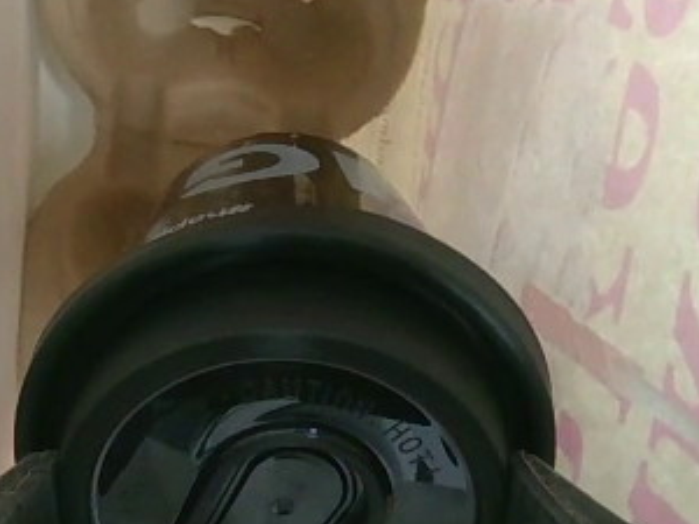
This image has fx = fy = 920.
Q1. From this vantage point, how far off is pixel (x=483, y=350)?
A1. 5.4 inches

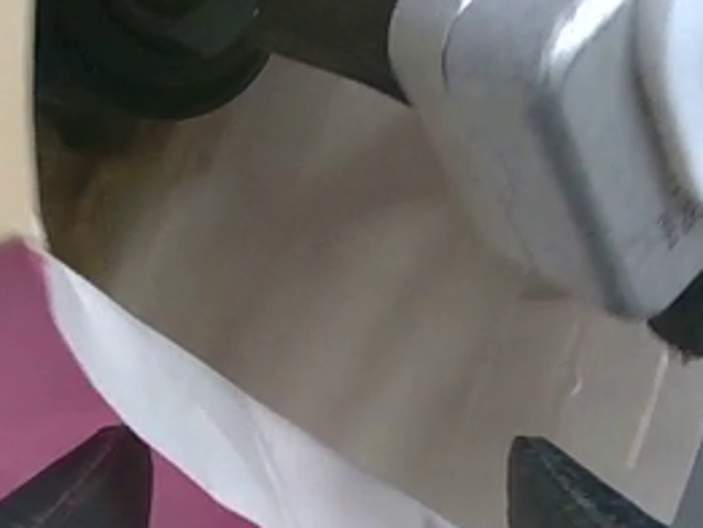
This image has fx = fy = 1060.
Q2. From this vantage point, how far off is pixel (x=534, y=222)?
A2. 4.5 inches

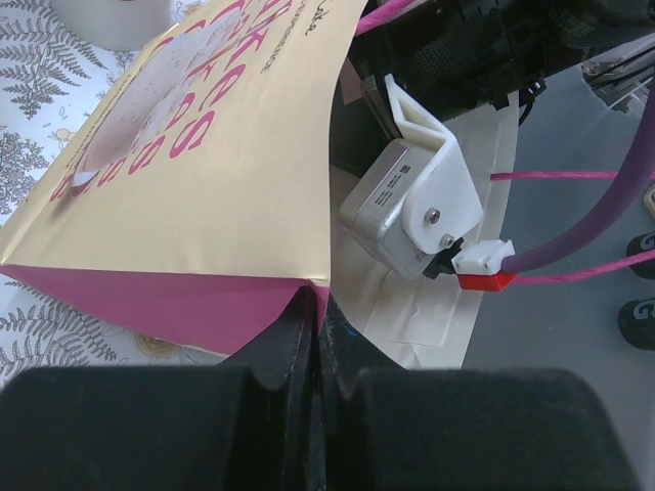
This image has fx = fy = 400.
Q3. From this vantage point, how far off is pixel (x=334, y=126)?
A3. 10.1 inches

